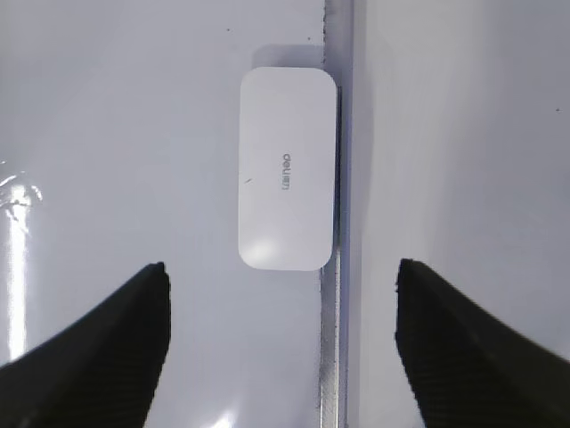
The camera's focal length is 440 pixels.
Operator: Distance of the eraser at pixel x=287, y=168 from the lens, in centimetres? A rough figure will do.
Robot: 28
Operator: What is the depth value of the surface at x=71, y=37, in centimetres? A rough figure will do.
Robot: 31
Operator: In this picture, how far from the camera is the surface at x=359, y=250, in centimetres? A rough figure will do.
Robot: 32
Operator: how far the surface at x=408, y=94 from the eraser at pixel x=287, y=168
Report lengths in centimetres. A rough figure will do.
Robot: 11
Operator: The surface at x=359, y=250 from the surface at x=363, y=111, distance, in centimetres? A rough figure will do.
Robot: 10
